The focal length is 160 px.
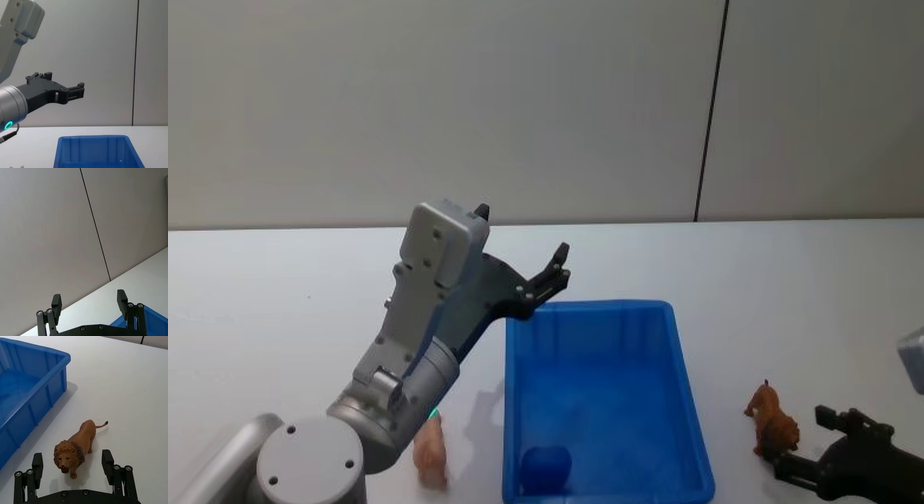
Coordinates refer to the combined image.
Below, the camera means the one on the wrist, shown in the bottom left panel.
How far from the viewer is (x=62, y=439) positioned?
25.3cm

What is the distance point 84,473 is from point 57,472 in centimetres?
3.7

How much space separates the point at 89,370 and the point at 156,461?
0.773 feet

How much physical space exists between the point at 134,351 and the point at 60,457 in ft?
1.224

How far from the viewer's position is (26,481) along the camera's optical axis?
0.457 feet

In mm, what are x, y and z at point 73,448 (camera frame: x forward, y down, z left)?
(168, 29, 11)

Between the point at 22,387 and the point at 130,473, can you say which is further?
the point at 22,387

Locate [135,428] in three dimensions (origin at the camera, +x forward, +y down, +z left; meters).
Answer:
(0.276, 0.013, -0.085)

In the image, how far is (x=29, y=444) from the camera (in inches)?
9.60

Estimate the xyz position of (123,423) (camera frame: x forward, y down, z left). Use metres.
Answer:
(0.281, 0.005, -0.066)

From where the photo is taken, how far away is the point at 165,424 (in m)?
0.286

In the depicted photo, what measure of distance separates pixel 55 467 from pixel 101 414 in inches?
4.86

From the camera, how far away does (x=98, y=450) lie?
0.244 metres

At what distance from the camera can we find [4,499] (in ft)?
0.639

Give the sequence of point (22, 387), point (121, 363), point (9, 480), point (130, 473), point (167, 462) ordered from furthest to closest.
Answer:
point (121, 363) → point (22, 387) → point (167, 462) → point (9, 480) → point (130, 473)

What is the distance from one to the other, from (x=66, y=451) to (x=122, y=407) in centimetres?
17.6

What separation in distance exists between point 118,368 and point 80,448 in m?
0.269

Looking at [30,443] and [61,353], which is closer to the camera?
[30,443]

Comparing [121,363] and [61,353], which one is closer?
[61,353]

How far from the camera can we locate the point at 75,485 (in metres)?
0.210

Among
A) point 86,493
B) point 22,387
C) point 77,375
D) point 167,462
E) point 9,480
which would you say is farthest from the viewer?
point 77,375

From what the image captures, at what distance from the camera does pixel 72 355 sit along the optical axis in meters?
0.413

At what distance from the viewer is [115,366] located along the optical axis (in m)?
0.385
